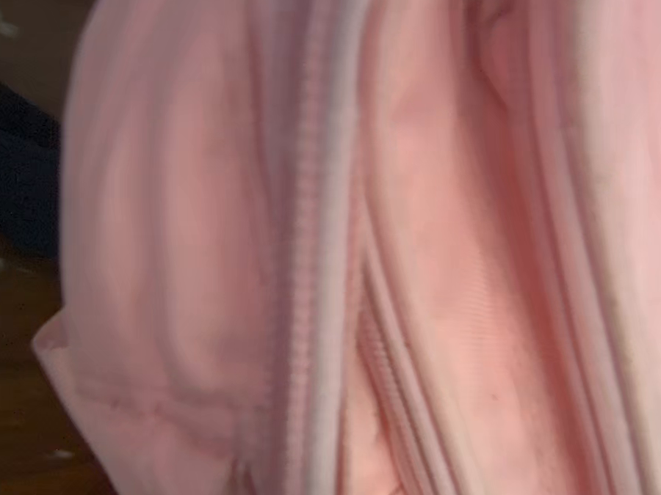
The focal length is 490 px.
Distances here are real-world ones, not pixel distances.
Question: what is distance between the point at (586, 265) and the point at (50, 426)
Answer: My estimate is 12.9 centimeters.

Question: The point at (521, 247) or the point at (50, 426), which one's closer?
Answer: The point at (521, 247).

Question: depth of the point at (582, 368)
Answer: I'd say 9.4 centimeters.

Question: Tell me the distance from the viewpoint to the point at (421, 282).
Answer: Its depth is about 8.0 centimeters.

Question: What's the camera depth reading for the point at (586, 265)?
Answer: Roughly 8.6 centimeters.

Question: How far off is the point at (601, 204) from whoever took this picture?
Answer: I'd estimate 8.3 centimeters.

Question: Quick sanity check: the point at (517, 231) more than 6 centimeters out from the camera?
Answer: Yep

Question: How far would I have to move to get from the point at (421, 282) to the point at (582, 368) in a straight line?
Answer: Around 3.6 centimeters.

